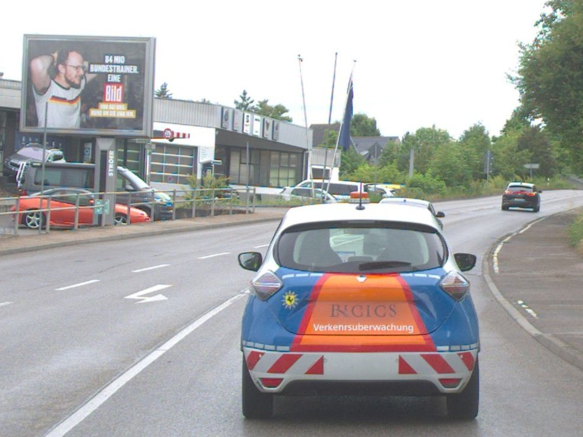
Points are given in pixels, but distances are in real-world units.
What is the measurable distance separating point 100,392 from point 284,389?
3.18 metres

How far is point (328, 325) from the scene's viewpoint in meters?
13.7

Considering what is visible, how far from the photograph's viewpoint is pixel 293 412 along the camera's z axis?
1371cm

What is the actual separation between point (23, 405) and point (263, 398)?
254 centimetres

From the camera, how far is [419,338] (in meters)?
13.7

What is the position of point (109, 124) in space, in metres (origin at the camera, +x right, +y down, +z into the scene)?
(-5.16, -2.65, 58.49)

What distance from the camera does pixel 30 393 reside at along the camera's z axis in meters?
16.2

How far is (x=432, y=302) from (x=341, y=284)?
0.64 metres

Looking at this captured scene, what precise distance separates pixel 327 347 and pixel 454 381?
0.87m

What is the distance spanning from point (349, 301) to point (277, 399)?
2.65ft

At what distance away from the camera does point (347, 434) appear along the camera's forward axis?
13661 mm

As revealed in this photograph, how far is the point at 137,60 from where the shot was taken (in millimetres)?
58442

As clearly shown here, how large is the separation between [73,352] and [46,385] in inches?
122

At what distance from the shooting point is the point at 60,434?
44.9ft

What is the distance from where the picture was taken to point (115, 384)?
17009 millimetres

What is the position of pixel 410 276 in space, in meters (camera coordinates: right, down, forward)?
(0.80, 0.39, 13.81)

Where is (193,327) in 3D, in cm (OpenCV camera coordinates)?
(-115, 126, 2398)

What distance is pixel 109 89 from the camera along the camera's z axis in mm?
58585
